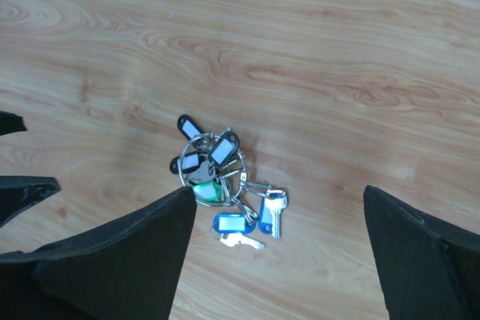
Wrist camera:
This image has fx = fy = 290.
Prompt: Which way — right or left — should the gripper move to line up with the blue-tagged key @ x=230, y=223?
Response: left

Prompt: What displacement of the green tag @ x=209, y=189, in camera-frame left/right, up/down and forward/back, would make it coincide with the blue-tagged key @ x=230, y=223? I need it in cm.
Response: right: 2.5, down: 3.7, back: 0.5

